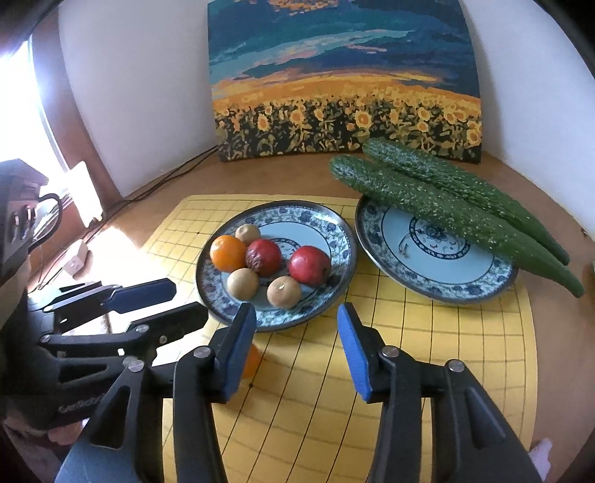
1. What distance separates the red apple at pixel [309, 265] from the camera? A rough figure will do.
Its depth is about 16 centimeters.
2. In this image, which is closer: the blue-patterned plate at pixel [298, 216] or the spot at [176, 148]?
It looks like the blue-patterned plate at pixel [298, 216] is nearer.
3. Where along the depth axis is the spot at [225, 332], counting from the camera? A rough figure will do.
9 centimeters or so.
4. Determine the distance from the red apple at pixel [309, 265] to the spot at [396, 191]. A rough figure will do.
10 centimeters
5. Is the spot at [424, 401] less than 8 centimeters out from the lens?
no
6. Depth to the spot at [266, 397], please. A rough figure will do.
Maybe 13 centimeters.
